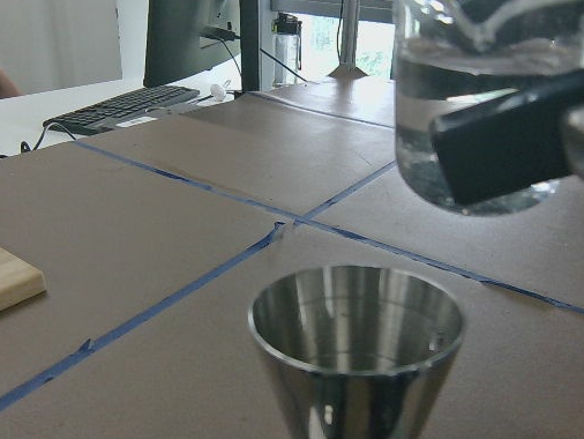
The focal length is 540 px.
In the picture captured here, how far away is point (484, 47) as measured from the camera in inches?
4.52

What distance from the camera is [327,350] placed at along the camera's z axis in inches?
5.71

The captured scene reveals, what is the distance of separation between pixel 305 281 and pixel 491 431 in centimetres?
23.7

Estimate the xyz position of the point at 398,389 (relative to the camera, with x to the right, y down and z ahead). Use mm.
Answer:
(22, 34, 108)

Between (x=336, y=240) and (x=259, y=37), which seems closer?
(x=336, y=240)

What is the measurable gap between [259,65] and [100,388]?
3.040 ft

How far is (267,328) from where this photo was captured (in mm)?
133

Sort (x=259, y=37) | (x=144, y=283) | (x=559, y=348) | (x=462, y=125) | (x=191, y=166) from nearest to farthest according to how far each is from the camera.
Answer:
(x=462, y=125), (x=559, y=348), (x=144, y=283), (x=191, y=166), (x=259, y=37)

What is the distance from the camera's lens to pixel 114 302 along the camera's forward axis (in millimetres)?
426

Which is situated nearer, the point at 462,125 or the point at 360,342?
the point at 462,125

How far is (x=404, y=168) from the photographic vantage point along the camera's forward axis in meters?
0.13

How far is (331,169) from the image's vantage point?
2.349ft

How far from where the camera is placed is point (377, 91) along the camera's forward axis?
1181mm

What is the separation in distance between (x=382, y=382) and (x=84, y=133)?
114.4 cm

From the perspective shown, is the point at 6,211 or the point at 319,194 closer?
the point at 6,211

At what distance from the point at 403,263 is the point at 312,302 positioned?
36.5cm

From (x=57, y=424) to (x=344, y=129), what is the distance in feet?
2.21

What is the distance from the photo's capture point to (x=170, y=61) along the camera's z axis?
0.98 m

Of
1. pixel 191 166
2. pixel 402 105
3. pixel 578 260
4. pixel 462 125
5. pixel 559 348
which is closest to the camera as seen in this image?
pixel 462 125

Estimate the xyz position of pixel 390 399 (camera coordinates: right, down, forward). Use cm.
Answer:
(2.0, 3.6, 10.9)

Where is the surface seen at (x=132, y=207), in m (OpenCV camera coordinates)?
(-0.171, -0.013, 0.583)

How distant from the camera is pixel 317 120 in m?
0.94

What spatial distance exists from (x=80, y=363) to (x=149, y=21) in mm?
696
